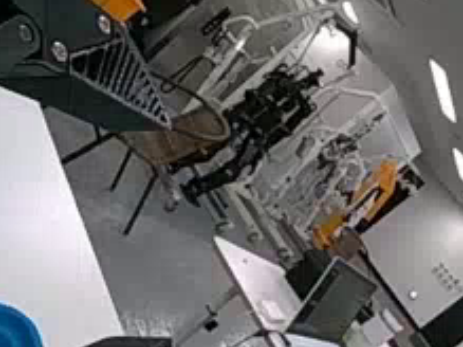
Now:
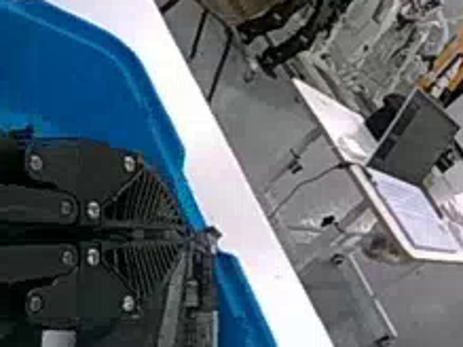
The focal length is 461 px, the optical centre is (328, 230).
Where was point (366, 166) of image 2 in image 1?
[285, 332]
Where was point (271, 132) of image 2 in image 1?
[189, 263]
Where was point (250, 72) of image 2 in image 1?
[173, 203]
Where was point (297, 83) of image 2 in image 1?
[217, 238]
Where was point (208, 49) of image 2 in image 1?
[132, 179]
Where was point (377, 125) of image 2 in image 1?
[298, 279]
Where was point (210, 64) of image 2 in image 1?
[132, 196]
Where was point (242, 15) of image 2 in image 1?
[169, 155]
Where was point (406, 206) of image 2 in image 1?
out of view
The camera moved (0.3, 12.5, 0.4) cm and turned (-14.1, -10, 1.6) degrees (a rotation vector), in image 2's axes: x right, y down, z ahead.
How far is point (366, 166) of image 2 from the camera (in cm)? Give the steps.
Match in image 1: (285, 332)
Lens distortion: small
With the camera's turn undone = (285, 332) rotated by (14.1, 10, -1.6) degrees = (367, 217)
Shift in y = 217 − 166 = 51 px
Pixels from centre = 217 − 230 = -13 px
Depth = (focal length × move down − pixels from centre × move ahead) / shift = (461 × 12.5 − (-13) × 0.4) / 51 = (5762.5 − (-5.2)) / 51 = 5767.7 / 51 = 113.1 cm
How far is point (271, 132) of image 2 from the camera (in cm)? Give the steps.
Match in image 1: (189, 263)
Lens distortion: small
With the camera's turn undone = (189, 263) rotated by (14.1, 10, -1.6) degrees = (272, 152)
Shift in y = 152 − 132 = 20 px
Pixels from centre = 152 − 230 = -78 px
Depth = (focal length × move down − pixels from centre × move ahead) / shift = (461 × 12.5 − (-78) × 0.4) / 20 = (5762.5 − (-31.2)) / 20 = 5793.7 / 20 = 289.7 cm
